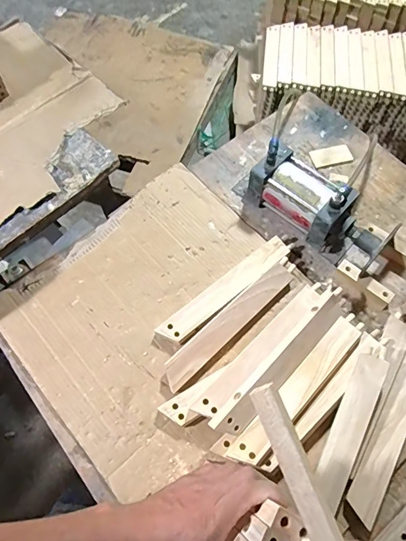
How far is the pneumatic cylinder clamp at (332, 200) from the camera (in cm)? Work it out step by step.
Endpoints: (271, 138), (365, 272)
Actual size ≈ 30.7 cm
Apparent size = √((365 - 271)² + (272 - 138)²) = 164 px
Focal length ≈ 410 px
Distance = focal length · actual size / apparent size = 410 · 30.7 / 164 = 76.8 cm
